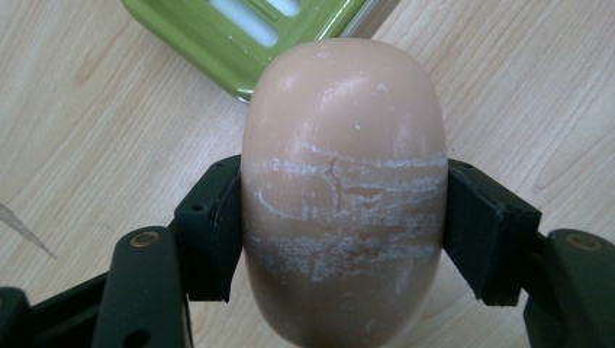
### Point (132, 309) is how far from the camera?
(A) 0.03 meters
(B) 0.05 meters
(B)

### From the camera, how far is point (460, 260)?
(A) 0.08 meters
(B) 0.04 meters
(A)

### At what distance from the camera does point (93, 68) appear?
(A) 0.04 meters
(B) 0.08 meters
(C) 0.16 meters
(C)

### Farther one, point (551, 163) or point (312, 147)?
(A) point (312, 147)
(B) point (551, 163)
(B)

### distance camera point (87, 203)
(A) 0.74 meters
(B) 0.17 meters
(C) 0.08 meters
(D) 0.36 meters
(B)

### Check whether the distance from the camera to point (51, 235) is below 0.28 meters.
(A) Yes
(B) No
(A)

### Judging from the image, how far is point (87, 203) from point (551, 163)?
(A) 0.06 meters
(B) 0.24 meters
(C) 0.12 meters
(B)

